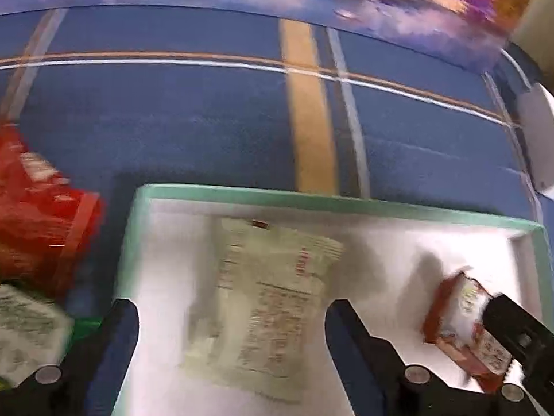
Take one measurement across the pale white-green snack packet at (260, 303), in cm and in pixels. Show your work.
True span ~ 8.6 cm
Opposite edges: (236, 387), (283, 224)
Span in the image = sqrt((283 - 236)**2 + (387 - 224)**2) = 170 px
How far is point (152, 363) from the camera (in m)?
0.162
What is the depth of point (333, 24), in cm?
26.8
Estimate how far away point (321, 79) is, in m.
0.245
